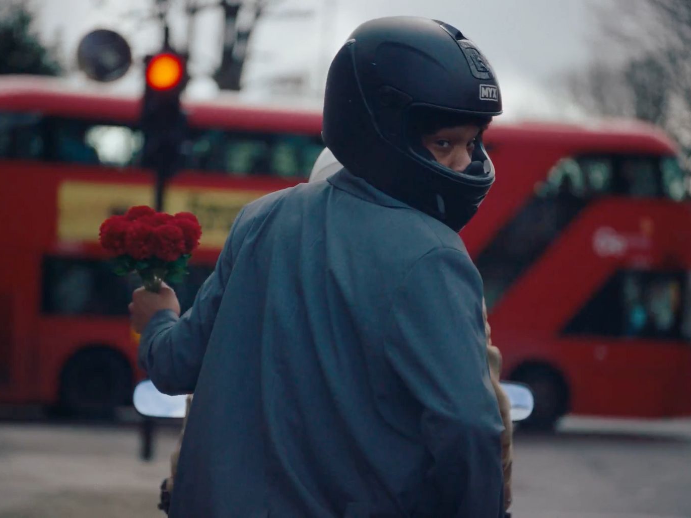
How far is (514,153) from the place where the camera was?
14.4 m

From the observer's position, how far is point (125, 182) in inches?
539

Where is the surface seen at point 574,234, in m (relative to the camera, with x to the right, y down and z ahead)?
(2.84, -0.31, 14.50)

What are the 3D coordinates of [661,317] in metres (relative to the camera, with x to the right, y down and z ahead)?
(3.98, 0.74, 14.71)

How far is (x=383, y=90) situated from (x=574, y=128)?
13153mm

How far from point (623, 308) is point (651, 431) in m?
3.06

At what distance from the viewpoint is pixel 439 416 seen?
5.46 ft

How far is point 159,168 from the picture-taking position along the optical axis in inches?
359

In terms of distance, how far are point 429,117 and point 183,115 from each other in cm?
720

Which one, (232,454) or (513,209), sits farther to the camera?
(513,209)

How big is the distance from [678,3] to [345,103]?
24457mm

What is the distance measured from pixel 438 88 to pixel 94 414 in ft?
44.2

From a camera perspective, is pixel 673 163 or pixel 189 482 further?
pixel 673 163

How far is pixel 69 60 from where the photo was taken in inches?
1034

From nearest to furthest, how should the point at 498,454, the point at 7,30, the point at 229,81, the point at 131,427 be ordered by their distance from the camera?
the point at 498,454
the point at 131,427
the point at 229,81
the point at 7,30

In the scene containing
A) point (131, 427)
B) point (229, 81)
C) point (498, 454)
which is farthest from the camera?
point (229, 81)

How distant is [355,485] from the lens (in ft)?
5.87

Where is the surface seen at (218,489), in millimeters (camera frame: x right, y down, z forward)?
(-203, 369, 1866)

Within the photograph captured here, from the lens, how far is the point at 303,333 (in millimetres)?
1869

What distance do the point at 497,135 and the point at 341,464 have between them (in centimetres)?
1287

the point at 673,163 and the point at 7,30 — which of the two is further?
the point at 7,30

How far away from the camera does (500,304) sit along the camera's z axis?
14329 mm

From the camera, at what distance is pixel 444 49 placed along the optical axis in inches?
75.0
